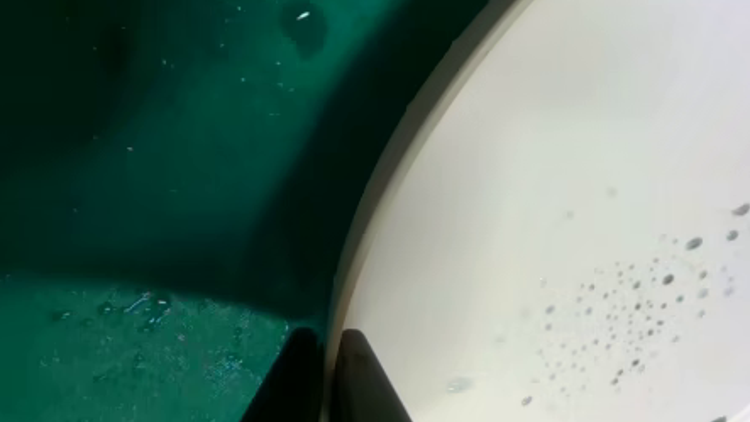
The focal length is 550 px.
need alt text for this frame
Black gripper tips on either side of a pale curved rim above a shiny green surface.

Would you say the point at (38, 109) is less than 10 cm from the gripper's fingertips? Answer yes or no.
Yes

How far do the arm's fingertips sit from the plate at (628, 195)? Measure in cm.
7.8 cm

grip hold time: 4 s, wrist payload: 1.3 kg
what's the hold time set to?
The grip hold time is 4 s.

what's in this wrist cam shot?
A close-up of black gripper fingertips at the curved rim of a white plate-like object speckled with droplets, over a wet-looking green surface.

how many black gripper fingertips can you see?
two

